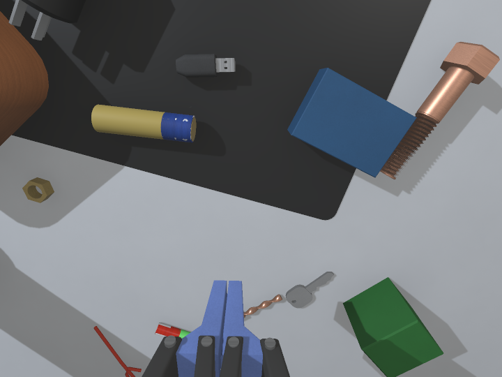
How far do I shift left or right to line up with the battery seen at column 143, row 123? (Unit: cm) 5.7 cm left
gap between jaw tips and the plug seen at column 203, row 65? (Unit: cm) 13.9 cm
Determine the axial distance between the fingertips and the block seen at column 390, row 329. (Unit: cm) 2.9 cm
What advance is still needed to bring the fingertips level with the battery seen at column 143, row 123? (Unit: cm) 6.3 cm
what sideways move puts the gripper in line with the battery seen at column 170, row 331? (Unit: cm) 6.3 cm left
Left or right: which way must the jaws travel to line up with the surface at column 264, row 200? right
